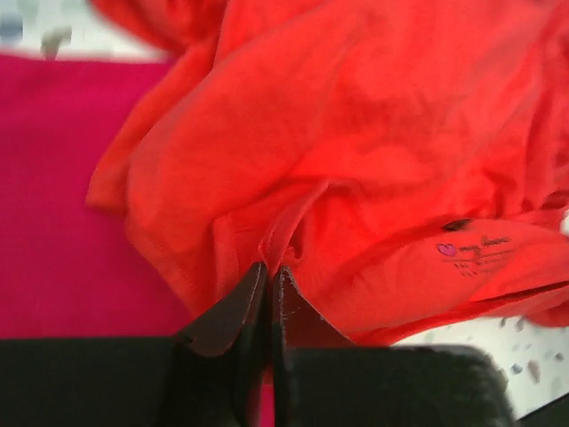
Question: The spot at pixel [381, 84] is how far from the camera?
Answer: Roughly 213 millimeters from the viewpoint.

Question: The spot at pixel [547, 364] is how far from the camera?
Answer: Roughly 309 millimeters from the viewpoint.

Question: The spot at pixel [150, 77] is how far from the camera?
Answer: Roughly 207 millimeters from the viewpoint.

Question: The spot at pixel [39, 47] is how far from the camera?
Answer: Roughly 198 millimeters from the viewpoint.

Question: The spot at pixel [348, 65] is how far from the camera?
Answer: Roughly 205 millimeters from the viewpoint.

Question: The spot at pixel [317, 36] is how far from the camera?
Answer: Roughly 188 millimeters from the viewpoint.

